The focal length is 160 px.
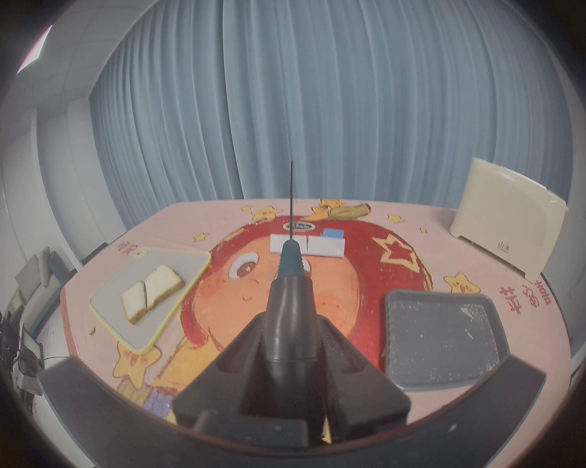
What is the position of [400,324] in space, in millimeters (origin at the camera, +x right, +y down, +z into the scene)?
(110, 93, 129)

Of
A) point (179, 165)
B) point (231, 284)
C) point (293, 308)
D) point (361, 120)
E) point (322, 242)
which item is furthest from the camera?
point (179, 165)

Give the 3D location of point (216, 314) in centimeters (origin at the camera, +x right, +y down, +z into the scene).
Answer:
(-9.1, 9.7, 16.6)

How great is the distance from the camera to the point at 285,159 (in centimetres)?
90.0

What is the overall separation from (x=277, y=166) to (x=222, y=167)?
16.38 inches

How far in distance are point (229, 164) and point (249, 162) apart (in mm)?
158

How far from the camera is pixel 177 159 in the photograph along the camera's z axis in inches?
42.40

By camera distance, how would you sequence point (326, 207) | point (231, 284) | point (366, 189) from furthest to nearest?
point (366, 189), point (326, 207), point (231, 284)

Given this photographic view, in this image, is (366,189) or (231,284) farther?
(366,189)

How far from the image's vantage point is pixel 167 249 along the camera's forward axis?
288 mm

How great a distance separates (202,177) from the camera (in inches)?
44.09

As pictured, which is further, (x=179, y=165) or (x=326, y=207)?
(x=179, y=165)

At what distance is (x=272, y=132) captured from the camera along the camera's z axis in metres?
0.802

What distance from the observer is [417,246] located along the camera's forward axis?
0.749ft

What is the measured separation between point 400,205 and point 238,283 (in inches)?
16.55

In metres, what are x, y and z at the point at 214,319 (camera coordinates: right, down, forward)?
(-0.092, 0.100, 0.160)

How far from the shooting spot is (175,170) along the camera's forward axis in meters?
1.121

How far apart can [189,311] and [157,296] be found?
6.0 centimetres

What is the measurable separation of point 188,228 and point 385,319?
17.65 inches

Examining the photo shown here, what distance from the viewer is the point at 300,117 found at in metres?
0.709

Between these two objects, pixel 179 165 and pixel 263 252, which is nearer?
pixel 263 252

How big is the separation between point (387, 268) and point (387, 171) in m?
0.777

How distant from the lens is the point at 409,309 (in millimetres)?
140
